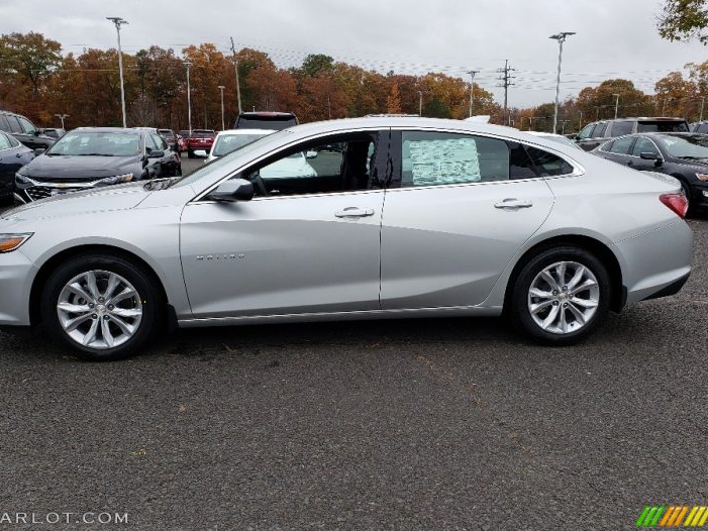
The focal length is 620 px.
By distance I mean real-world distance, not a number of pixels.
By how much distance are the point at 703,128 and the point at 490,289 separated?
787 inches

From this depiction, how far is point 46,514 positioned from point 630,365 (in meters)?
3.49

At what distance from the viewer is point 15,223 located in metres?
4.05

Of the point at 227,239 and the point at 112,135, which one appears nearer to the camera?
the point at 227,239

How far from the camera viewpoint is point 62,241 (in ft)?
12.8

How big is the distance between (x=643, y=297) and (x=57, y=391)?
396cm

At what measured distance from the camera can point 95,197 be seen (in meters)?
4.31

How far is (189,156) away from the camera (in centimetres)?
3510

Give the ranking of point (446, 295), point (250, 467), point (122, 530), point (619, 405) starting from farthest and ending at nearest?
point (446, 295)
point (619, 405)
point (250, 467)
point (122, 530)

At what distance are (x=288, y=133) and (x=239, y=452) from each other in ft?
7.70

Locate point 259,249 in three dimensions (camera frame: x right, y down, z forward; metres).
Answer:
(-0.62, -0.10, 4.01)

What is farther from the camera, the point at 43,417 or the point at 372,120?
the point at 372,120

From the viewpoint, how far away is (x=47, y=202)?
14.5 feet

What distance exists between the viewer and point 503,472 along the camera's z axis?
2834mm

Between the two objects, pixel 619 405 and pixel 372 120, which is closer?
pixel 619 405

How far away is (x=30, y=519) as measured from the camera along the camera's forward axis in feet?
8.00

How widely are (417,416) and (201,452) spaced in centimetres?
115

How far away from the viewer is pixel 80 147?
415 inches

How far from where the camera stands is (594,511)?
8.43 ft

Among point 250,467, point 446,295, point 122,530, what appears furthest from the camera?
point 446,295

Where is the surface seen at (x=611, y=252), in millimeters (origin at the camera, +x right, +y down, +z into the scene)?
(1796, -90, 4373)

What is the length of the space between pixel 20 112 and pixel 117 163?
8087cm

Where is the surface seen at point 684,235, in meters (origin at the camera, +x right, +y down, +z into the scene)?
(2.37, -0.22, 4.52)
